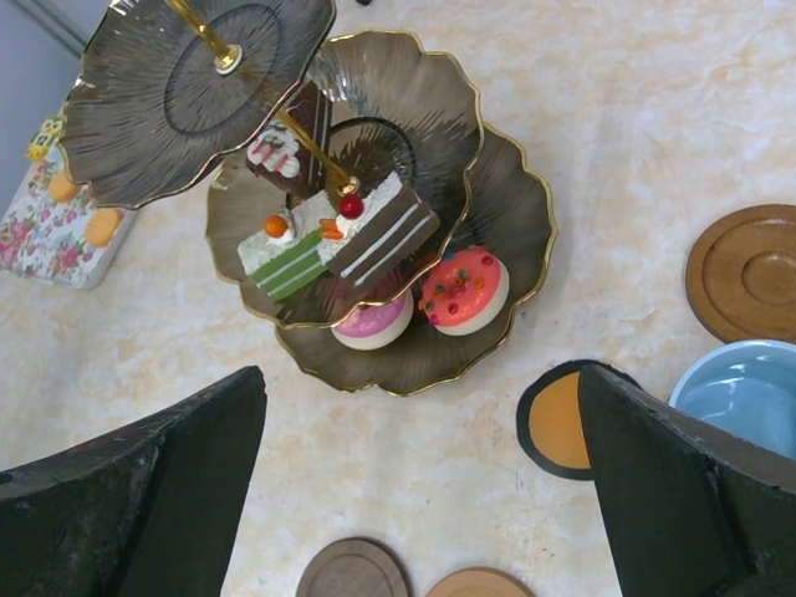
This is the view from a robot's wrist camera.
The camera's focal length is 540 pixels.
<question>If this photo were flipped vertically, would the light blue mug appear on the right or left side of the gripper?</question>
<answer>Right</answer>
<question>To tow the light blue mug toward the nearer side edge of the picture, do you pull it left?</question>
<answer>No</answer>
